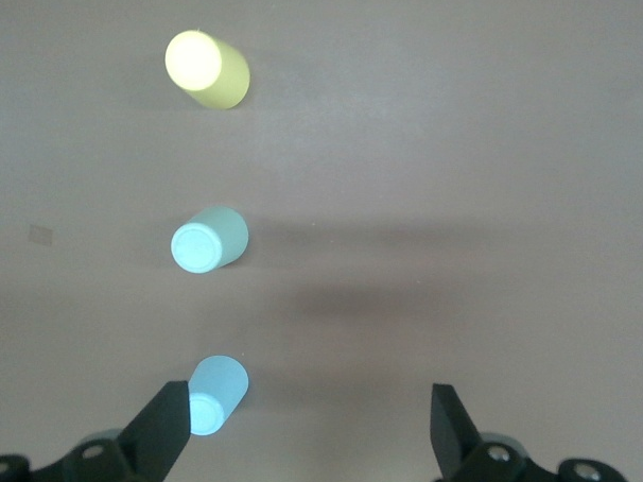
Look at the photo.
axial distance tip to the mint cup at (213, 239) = 0.282 meters
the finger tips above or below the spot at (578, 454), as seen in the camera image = above
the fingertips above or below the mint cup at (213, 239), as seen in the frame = below
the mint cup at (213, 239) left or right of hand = left
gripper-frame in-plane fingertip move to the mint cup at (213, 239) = left by 0.124 meters, up by 0.032 meters
